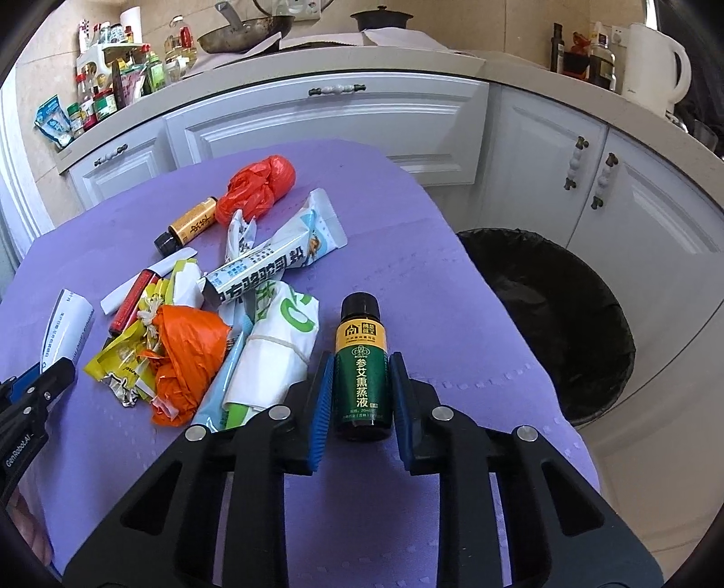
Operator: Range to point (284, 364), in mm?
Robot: 109 mm
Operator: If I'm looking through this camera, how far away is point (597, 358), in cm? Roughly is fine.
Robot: 24 cm
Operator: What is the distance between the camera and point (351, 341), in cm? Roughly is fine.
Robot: 12 cm
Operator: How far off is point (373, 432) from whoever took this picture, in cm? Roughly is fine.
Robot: 10 cm
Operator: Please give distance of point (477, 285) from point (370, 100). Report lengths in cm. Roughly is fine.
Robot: 55 cm
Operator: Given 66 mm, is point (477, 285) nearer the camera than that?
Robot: No
